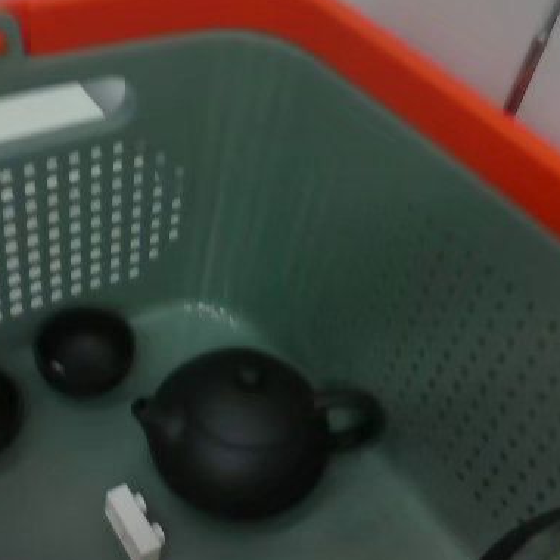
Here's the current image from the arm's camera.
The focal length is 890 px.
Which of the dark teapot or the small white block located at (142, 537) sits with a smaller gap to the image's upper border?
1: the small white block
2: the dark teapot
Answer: 2: the dark teapot
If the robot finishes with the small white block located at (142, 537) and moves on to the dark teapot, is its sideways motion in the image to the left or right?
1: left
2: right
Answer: 2: right
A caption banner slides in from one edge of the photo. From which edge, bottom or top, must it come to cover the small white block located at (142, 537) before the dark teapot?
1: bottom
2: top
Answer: 1: bottom
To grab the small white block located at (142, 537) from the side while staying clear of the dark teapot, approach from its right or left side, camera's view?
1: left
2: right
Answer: 1: left
